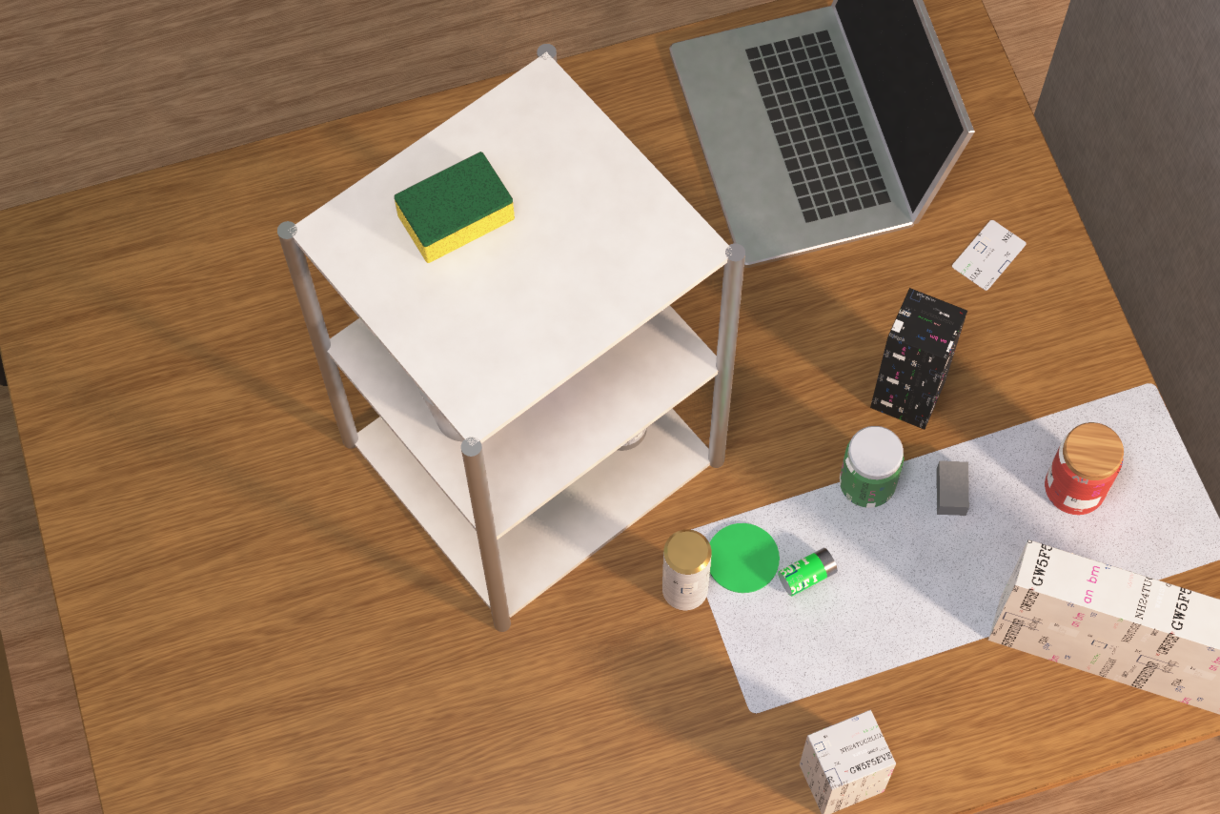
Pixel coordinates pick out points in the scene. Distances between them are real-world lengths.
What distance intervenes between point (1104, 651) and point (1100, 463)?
212 mm

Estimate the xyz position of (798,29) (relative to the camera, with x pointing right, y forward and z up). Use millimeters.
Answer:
(244, 2845, 490)

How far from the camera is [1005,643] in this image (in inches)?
99.01

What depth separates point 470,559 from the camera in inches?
100.78

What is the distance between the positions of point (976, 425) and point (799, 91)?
500 mm

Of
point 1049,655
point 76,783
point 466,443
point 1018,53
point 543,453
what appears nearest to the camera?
point 466,443

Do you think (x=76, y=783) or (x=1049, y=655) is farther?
(x=76, y=783)

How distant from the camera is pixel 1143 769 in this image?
126.12 inches

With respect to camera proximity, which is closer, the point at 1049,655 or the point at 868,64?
the point at 1049,655

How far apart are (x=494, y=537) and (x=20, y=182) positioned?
167.9 cm

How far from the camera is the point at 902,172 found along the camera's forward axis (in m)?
2.735

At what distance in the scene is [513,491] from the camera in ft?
7.589

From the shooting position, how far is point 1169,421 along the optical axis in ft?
8.633

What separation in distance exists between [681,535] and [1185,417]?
1.050 m

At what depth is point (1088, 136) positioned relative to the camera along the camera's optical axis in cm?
322.0

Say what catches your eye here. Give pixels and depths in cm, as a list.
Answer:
- sponge (455, 207): 210.7 cm
- coaster (743, 558): 256.3 cm

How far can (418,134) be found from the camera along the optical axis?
2.801 meters

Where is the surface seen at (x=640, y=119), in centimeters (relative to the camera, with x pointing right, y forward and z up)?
(3.8, 280.7, 36.7)
